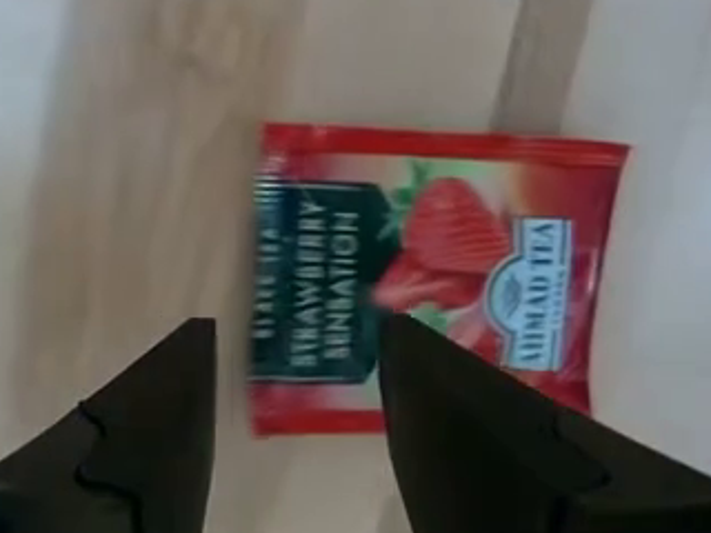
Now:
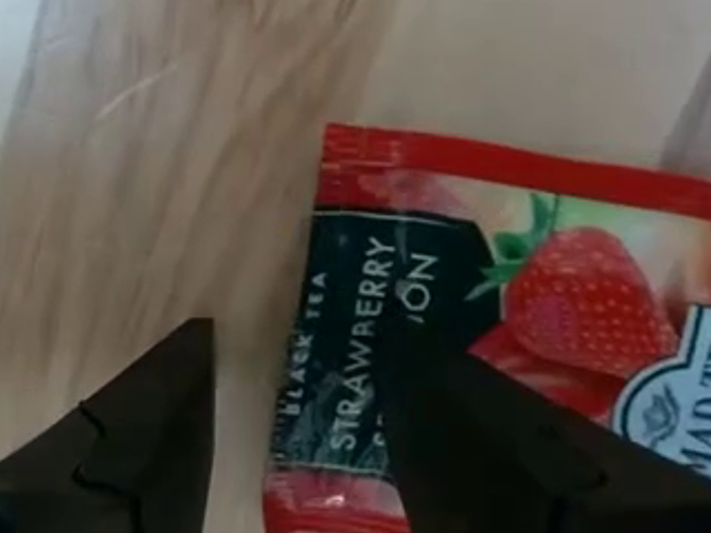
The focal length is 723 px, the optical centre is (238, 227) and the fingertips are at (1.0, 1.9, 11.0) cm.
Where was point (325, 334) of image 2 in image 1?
[282, 280]
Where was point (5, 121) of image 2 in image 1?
[33, 164]
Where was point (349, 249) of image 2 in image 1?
[289, 213]
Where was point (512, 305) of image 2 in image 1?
[408, 237]
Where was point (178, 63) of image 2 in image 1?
[152, 107]
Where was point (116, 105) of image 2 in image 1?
[111, 145]
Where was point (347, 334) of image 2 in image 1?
[294, 276]
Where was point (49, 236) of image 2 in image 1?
[73, 246]
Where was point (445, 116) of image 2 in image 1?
[342, 111]
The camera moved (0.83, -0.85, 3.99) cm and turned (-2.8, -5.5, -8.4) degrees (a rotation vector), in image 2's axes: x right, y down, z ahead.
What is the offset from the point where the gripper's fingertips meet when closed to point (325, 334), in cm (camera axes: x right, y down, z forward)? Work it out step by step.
Match in image 1: (282, 280)
Lens distortion: small
With the camera's turn undone = (282, 280) rotated by (2.8, 5.5, 8.4) degrees = (346, 256)
Parallax in y = 256 - 334 = -78 px
Pixels from centre = 256 - 227 = 29 px
Depth = (focal length × move down - pixels from centre × move ahead) / parallax = (723 × (-0.85) - 29 × 3.99) / (-78) = (-614.55 - 115.71) / (-78) = -730.26 / (-78) = 9.4 cm
Right of the camera = (x - centre x) × depth / focal length = (325 - 238) × 9.4 / 723 = 1.1 cm
Down from the camera = (y - centre y) × depth / focal length = (334 - 227) × 9.4 / 723 = 1.4 cm
From the fingertips = (right, down, depth) - fingertips = (1.1, 1.4, 9.4) - (1.0, 1.9, 11.0) = (0.1, -0.5, -1.6) cm
Between the fingers? maybe
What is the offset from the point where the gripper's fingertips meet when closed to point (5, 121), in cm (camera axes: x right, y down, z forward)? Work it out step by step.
Match in image 1: (33, 164)
Lens distortion: small
With the camera's turn undone = (33, 164) rotated by (2.8, 5.5, 8.4) degrees = (119, 106)
Parallax in x = 119 - 5 = 114 px
Pixels from centre = 119 - 238 = -119 px
Depth = (focal length × move right - pixels from centre × move ahead) / parallax = (723 × 0.83 - (-119) × 3.99) / 114 = (600.09 - (-474.81)) / 114 = 1074.9 / 114 = 9.4 cm
Right of the camera = (x - centre x) × depth / focal length = (5 - 238) × 9.4 / 723 = -3.0 cm
Down from the camera = (y - centre y) × depth / focal length = (121 - 227) × 9.4 / 723 = -1.4 cm
From the fingertips = (right, down, depth) - fingertips = (-3.0, -1.4, 9.4) - (1.0, 1.9, 11.0) = (-4.0, -3.3, -1.6) cm
Between the fingers? no
